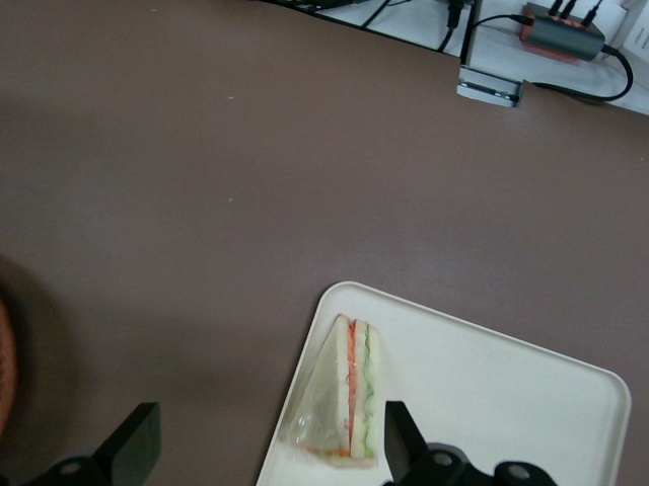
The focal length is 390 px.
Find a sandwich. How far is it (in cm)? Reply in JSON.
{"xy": [332, 425], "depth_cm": 38.5}
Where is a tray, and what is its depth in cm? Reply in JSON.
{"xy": [485, 392], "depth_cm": 43.7}
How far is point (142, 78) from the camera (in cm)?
45.1
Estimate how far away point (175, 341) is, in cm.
41.4
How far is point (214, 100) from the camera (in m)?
0.456
